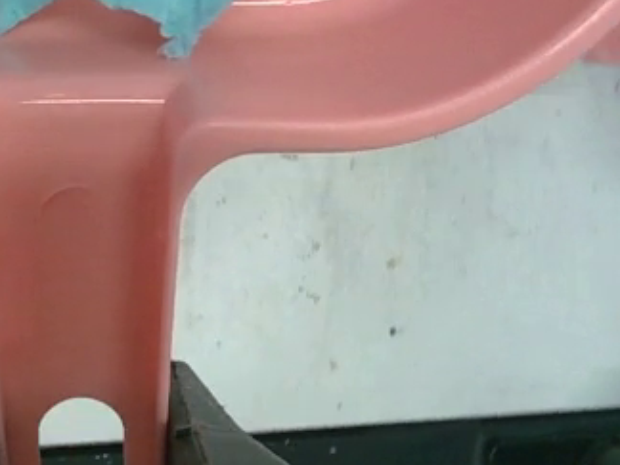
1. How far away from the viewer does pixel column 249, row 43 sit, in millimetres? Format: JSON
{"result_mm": 118}
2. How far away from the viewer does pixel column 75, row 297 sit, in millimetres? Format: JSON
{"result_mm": 106}
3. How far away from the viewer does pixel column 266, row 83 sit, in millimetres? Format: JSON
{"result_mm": 108}
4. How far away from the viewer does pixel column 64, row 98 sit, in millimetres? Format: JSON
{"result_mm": 99}
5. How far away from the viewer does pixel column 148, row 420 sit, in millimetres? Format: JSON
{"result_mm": 114}
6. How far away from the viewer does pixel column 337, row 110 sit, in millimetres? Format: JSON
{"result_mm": 103}
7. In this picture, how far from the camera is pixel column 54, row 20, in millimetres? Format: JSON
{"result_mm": 114}
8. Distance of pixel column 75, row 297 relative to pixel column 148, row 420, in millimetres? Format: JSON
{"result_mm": 21}
